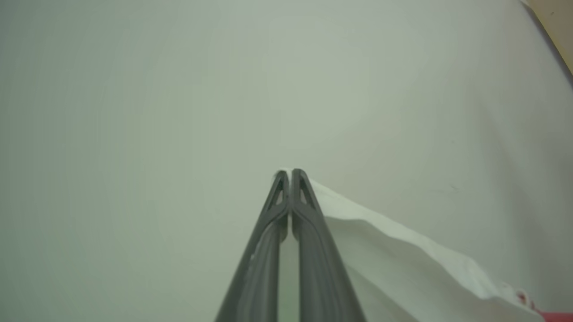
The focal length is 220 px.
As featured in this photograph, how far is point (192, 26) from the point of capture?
1.401ft

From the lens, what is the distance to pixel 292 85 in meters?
0.497

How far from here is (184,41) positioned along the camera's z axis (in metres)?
0.419

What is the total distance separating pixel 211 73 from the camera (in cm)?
43.3

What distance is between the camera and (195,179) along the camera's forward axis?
42.7cm

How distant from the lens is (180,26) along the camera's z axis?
1.382ft

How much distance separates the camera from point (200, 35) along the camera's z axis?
1.410 ft

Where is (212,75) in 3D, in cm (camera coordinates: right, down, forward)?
(-14.8, -19.1, 43.3)

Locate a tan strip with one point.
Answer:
[552, 22]

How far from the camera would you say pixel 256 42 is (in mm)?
473
